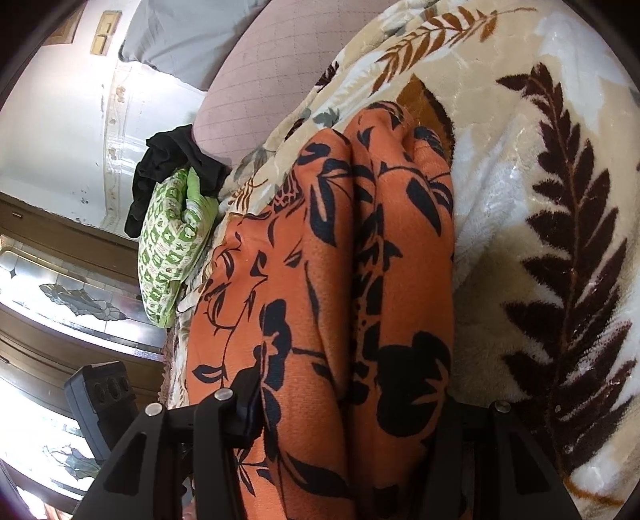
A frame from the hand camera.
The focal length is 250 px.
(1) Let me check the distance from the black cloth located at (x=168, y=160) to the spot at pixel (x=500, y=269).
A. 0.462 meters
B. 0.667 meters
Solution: B
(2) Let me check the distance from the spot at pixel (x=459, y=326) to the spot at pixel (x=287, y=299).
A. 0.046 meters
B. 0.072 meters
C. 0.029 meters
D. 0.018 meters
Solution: B
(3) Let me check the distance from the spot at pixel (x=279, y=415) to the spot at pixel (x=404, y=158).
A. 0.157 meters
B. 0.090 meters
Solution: B
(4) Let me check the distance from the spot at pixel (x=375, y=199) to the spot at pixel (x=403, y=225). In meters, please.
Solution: 0.016 meters
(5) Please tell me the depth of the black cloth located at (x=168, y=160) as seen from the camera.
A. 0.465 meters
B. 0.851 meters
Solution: A
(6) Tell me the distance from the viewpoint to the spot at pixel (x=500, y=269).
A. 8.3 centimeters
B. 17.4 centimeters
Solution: A
